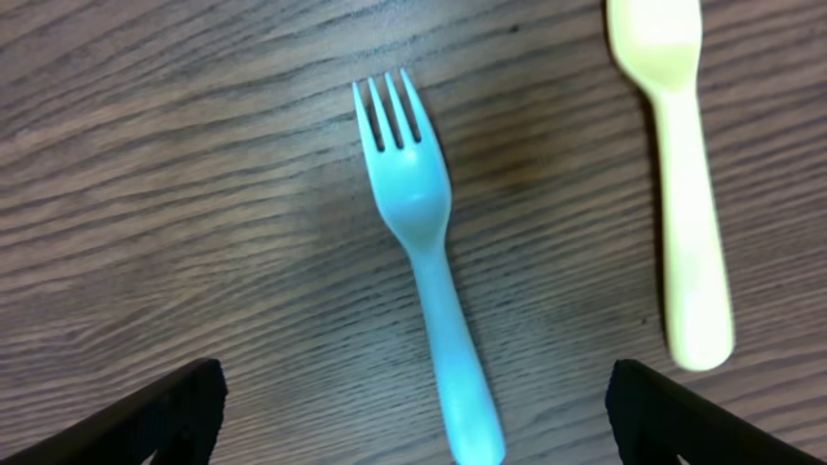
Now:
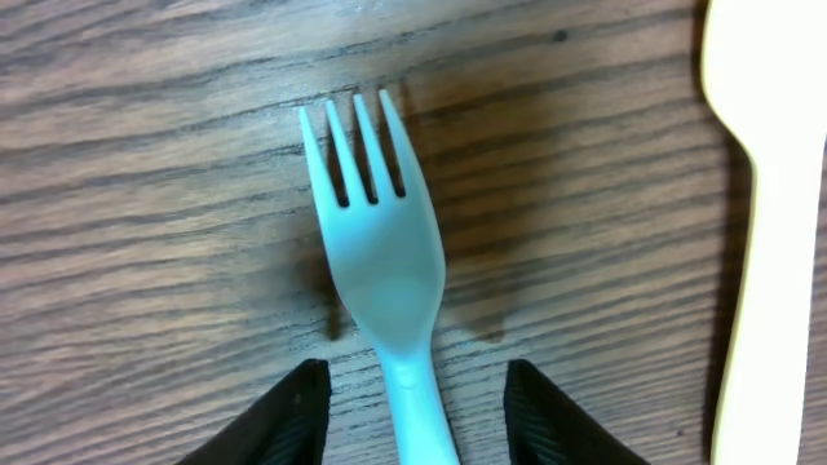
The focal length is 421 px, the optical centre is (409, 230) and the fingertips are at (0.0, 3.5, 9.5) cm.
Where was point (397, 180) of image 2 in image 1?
[415, 131]
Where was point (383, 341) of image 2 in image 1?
[410, 242]
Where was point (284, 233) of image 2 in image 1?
[342, 174]
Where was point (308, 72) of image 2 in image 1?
[354, 66]
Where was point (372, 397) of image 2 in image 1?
[409, 297]
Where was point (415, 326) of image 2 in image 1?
[433, 231]
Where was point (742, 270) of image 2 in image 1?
[661, 183]
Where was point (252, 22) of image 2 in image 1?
[319, 37]
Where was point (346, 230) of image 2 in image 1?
[384, 168]
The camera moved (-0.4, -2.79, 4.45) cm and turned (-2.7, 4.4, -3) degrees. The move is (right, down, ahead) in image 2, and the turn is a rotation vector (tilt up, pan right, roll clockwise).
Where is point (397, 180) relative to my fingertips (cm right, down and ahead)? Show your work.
Same point in image 1: (415, 131)
Lens distortion: small
With the camera's turn undone = (415, 131) rotated by (2.7, -4.4, 3) degrees = (388, 109)
Shift in y = 109 - 180 = -71 px
Pixels from centre = 109 - 230 = -121 px
Depth = (focal length * move down - pixels from centre * move ahead) / shift = (421 * (-2.79) - (-121) * 4.45) / (-71) = (-1174.59 - (-538.45)) / (-71) = -636.14 / (-71) = 9.0 cm
Right of the camera = (x - centre x) * depth / focal length = (397 - 409) * 9.0 / 421 = -0.3 cm
Down from the camera = (y - centre y) * depth / focal length = (180 - 230) * 9.0 / 421 = -1.1 cm
From the fingertips = (right, down, depth) - fingertips = (-0.3, -1.1, 9.0) - (0.0, 3.5, 9.5) = (-0.3, -4.6, -0.5) cm
Between the fingers? no
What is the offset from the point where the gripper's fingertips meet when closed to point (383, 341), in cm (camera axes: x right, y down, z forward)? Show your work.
Same point in image 1: (410, 242)
Lens distortion: small
With the camera's turn undone = (410, 242) rotated by (2.7, -4.4, 3) degrees = (378, 221)
Shift in y = 221 - 341 = -120 px
Pixels from centre = 221 - 230 = -9 px
Depth = (focal length * move down - pixels from centre * move ahead) / shift = (421 * (-2.79) - (-9) * 4.45) / (-120) = (-1174.59 - (-40.05)) / (-120) = -1134.54 / (-120) = 9.5 cm
Right of the camera = (x - centre x) * depth / focal length = (383 - 409) * 9.5 / 421 = -0.6 cm
Down from the camera = (y - centre y) * depth / focal length = (341 - 230) * 9.5 / 421 = 2.5 cm
From the fingertips = (right, down, depth) - fingertips = (-0.6, 2.5, 9.5) - (0.0, 3.5, 9.5) = (-0.6, -1.0, 0.0) cm
Between the fingers? yes
